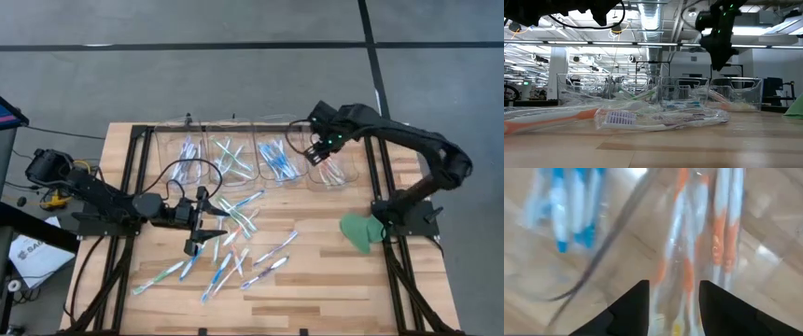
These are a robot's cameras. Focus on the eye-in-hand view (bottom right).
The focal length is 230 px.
How far am I from the orange toothbrushes seen at column 689, row 272, measured at the fingertips? Tell me briefly.
My estimate: 14.8 centimeters.
